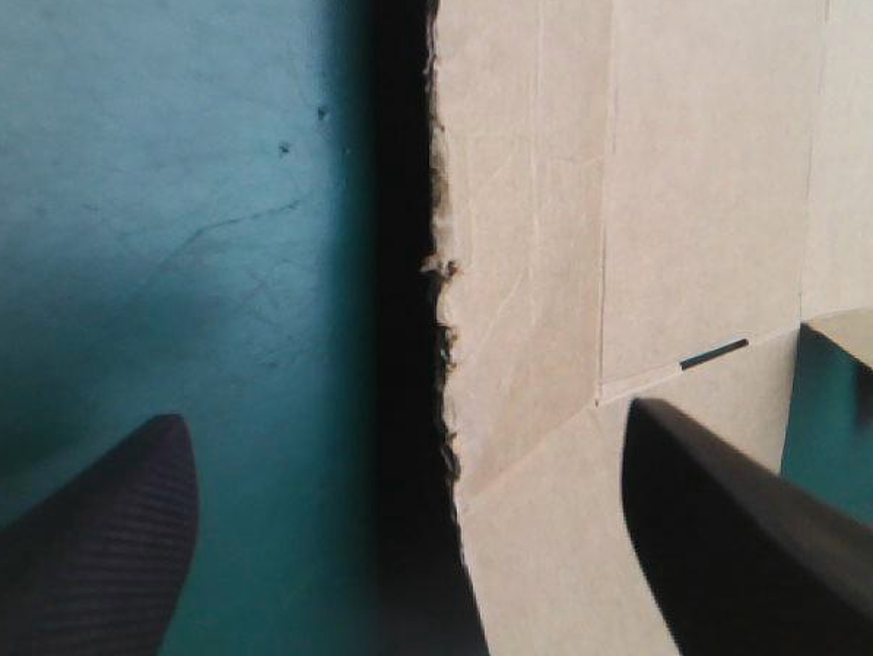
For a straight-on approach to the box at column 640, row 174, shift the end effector 8.4 cm right and 1.3 cm up.
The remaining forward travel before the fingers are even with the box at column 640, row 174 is 14.9 cm.
